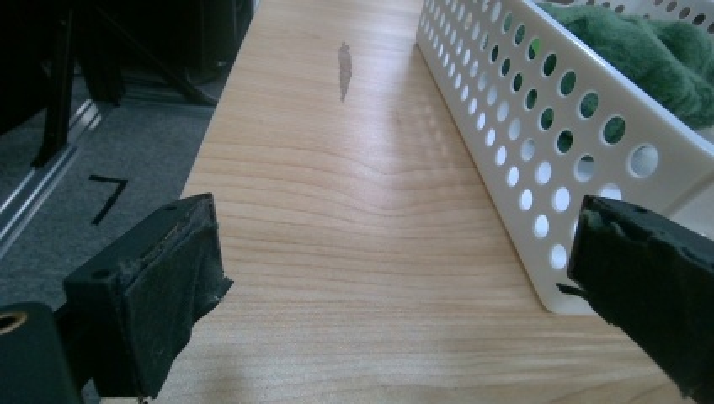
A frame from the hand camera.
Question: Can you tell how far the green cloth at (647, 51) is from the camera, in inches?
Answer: Around 8 inches

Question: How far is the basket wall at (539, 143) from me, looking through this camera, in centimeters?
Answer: Around 15 centimeters

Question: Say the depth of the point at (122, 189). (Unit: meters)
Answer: Around 0.96 meters

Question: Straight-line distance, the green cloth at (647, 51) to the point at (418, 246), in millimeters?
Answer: Around 168 millimeters

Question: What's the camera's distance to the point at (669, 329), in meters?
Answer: Around 0.07 meters

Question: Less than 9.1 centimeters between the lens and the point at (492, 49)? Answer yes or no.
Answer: No

